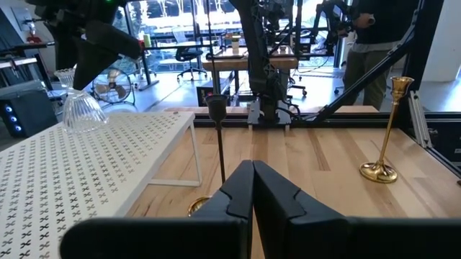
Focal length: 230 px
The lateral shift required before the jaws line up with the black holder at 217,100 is 3.6 centimeters left.
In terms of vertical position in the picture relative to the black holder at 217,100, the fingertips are further down.
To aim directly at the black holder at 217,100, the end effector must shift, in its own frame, down.
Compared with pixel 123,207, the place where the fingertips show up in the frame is higher.
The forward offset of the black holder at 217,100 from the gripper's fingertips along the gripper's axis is 29.0 centimeters.
